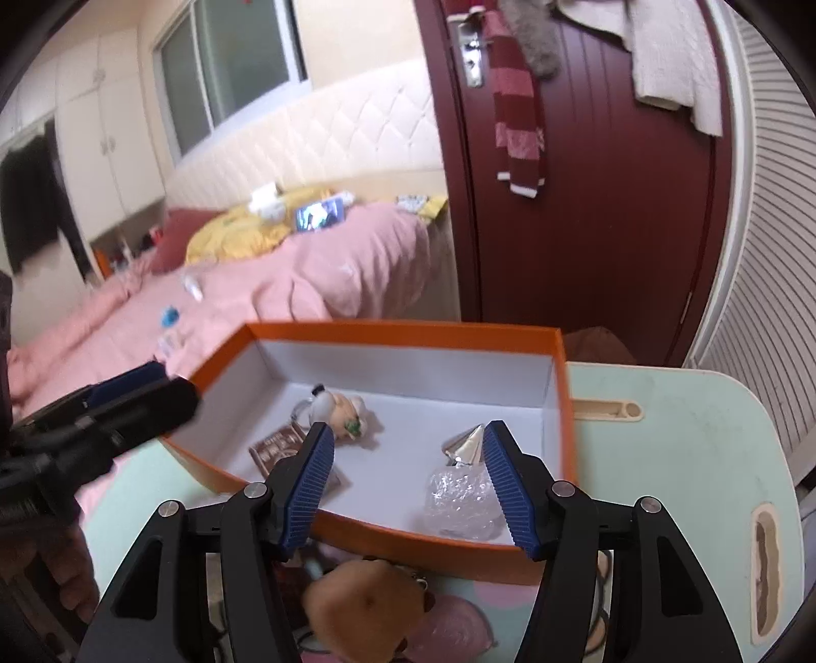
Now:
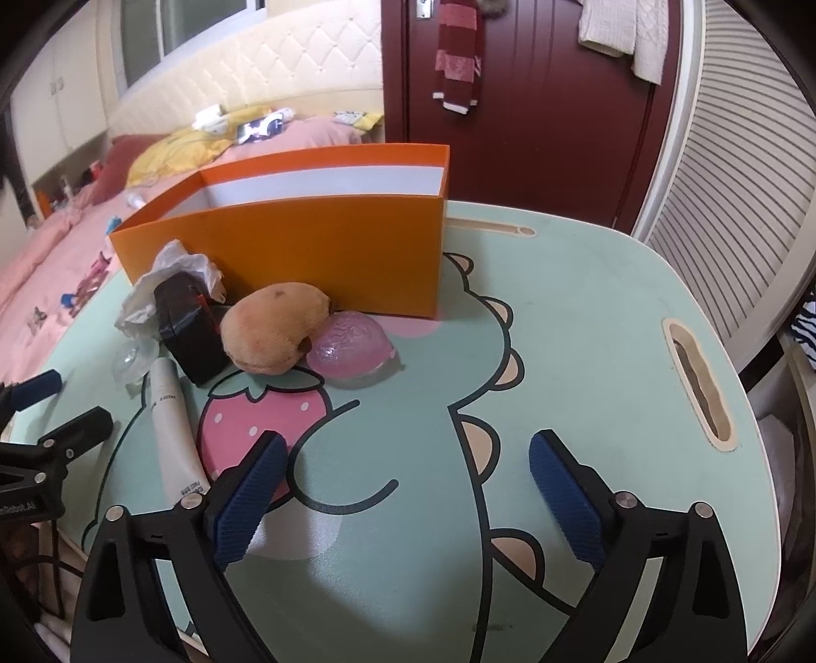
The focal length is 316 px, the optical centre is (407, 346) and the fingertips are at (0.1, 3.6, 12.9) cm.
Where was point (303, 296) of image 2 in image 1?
[396, 605]
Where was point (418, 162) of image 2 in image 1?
[521, 349]
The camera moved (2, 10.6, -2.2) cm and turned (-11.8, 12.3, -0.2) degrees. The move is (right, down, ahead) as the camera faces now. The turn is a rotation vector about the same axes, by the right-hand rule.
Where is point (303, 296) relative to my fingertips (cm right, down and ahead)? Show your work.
Match in image 1: (396, 605)
Lens distortion: too large to triangulate
Depth ≈ 13.5 cm
Right of the camera ≈ -4.7 cm
Down from the camera ≈ -2.2 cm
Offset = (right, down, depth) - fingertips = (-4.7, -2.2, 13.5) - (0.1, 3.6, 12.9) = (-4.8, -5.8, 0.6) cm
Is that point where the fingertips would close? no
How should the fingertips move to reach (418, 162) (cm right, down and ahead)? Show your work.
Match in image 1: (521, 349)
Lens distortion: too large to triangulate
Depth ≈ 21.8 cm
Right of the camera ≈ 0.9 cm
Down from the camera ≈ -14.5 cm
Offset = (right, down, depth) - fingertips = (0.9, -14.5, 21.8) - (0.1, 3.6, 12.9) = (0.8, -18.1, 8.9) cm
Is that point where the fingertips would close? no
